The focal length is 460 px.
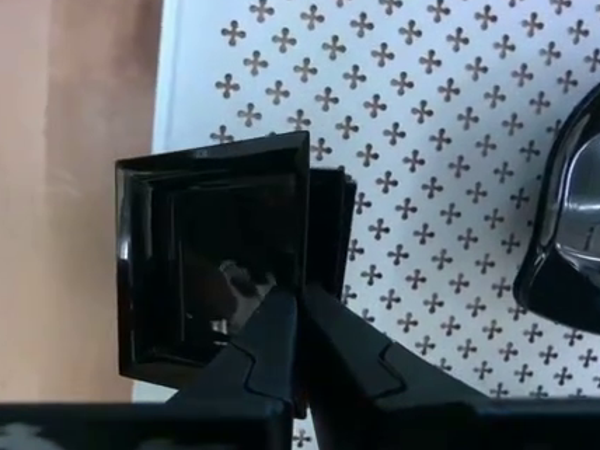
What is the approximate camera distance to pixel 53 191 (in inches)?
5.56

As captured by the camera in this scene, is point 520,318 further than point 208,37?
Yes

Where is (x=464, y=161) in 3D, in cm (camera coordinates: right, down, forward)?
(5.5, -2.1, 15.8)

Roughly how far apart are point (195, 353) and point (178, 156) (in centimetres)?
5.6

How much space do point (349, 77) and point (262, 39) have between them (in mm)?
30

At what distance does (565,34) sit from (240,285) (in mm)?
134

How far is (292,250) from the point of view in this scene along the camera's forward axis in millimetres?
116

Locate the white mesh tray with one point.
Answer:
(433, 150)

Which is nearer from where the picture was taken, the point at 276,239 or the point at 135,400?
the point at 276,239

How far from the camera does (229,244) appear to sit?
12.6 centimetres

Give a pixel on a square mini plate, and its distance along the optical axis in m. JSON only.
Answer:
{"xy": [216, 255], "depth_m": 0.128}

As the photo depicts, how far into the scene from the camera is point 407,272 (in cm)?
16.1

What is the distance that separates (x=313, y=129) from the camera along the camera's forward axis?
0.148m

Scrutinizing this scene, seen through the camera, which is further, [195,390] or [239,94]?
[239,94]

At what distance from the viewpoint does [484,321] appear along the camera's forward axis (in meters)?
0.168

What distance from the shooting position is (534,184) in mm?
163

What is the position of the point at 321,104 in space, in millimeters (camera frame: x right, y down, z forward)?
(7, -38, 148)

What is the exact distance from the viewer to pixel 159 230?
131 millimetres
